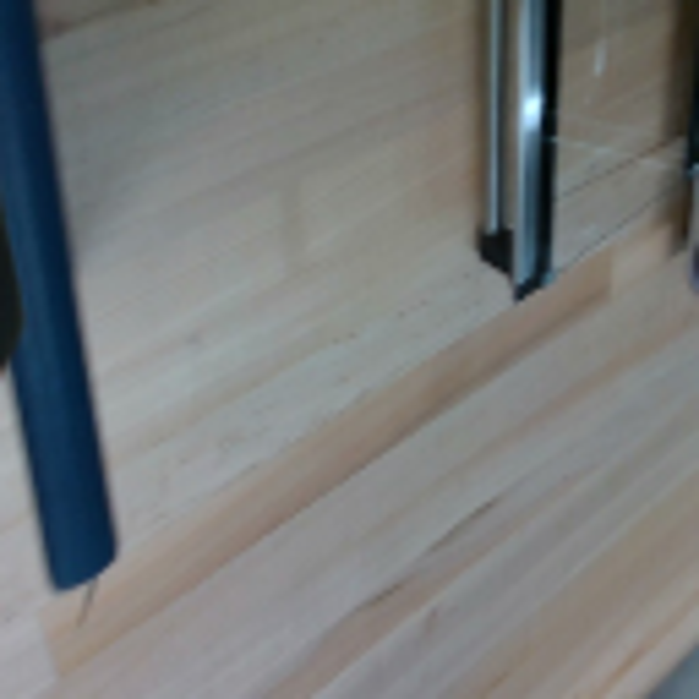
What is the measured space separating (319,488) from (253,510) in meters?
0.042

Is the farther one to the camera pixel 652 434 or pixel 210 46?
pixel 652 434

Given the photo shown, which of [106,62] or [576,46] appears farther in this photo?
[576,46]

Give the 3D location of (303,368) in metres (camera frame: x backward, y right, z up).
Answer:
(-0.379, -0.027, -0.009)

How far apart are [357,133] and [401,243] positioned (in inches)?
2.25

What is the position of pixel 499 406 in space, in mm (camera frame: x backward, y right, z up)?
(-469, 104, -31)

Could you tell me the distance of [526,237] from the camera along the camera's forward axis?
38.1 cm

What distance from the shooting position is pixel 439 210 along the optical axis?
0.398 metres

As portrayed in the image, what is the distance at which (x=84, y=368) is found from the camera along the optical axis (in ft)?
0.597

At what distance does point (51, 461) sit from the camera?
0.584 ft

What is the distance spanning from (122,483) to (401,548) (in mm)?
194

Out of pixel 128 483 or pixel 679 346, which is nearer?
pixel 128 483

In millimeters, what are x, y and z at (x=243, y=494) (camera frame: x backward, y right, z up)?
(-381, -61, -62)

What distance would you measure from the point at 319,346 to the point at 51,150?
21.8 cm

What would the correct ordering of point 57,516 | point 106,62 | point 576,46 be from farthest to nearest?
point 576,46
point 106,62
point 57,516

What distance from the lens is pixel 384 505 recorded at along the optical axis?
43.9cm

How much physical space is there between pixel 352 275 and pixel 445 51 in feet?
0.343

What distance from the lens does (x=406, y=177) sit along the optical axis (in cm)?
38.1

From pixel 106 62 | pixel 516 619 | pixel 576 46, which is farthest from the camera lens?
pixel 516 619

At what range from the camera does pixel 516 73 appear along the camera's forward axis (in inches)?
15.09

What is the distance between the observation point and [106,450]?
1.104ft

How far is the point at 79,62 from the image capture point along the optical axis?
0.934 feet

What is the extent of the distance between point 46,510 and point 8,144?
71 millimetres
